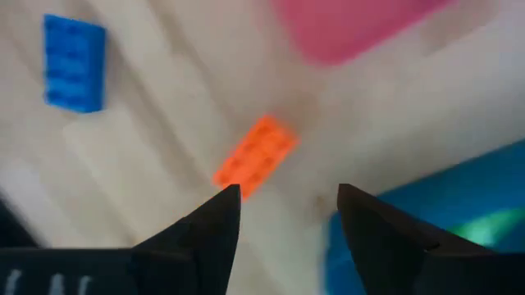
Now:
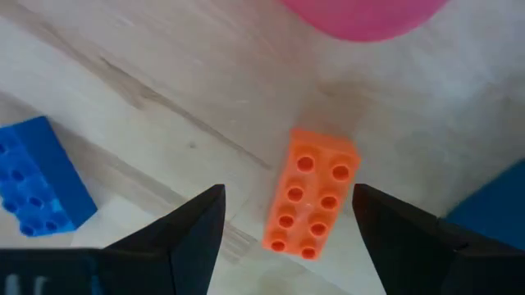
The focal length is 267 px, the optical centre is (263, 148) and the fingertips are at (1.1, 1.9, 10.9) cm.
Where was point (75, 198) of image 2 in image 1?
[94, 93]
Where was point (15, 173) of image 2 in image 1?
[68, 54]
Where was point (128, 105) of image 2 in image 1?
[165, 50]
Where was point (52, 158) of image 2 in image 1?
[96, 58]
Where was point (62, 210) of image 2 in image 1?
[82, 95]
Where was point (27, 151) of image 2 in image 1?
[85, 46]
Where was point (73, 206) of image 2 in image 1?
[90, 97]
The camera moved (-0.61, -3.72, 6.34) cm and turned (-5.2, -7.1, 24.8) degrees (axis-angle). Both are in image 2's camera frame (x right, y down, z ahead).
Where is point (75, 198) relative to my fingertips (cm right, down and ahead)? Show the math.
Match in image 1: (94, 93)
Lens distortion: small
Without the rotation = (94, 93) rotated by (5.2, 7.1, -24.8) degrees = (123, 138)
Parallax in y = 138 - 198 = -60 px
Pixels from centre = 138 - 148 = -10 px
Depth = (focal length × move down - pixels from centre × move ahead) / parallax = (267 × (-3.72) - (-10) × 6.34) / (-60) = (-993.24 - (-63.4)) / (-60) = -929.84 / (-60) = 15.5 cm
Right of the camera ≈ -11.1 cm
Down from the camera ≈ 2.9 cm
From the fingertips = (right, down, depth) - fingertips = (-11.1, 2.9, 15.5) - (1.1, 1.9, 10.9) = (-12.2, 1.0, 4.6) cm
Would closing now pinch that exact spot? no
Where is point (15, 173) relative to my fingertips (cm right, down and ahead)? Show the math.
Match in image 1: (68, 54)
Lens distortion: small
Without the rotation = (68, 54) rotated by (5.2, 7.1, -24.8) degrees = (86, 115)
Parallax in x = 86 - 15 = 71 px
Pixels from centre = 86 - 263 = -177 px
Depth = (focal length × move right - pixels from centre × move ahead) / parallax = (267 × (-0.61) - (-177) × 6.34) / 71 = (-162.87 - (-1122.18)) / 71 = 959.31 / 71 = 13.5 cm
Right of the camera ≈ -12.7 cm
Down from the camera ≈ 1.3 cm
From the fingertips = (right, down, depth) - fingertips = (-12.7, 1.3, 13.5) - (1.1, 1.9, 10.9) = (-13.8, -0.6, 2.6) cm
Would closing now pinch that exact spot? no
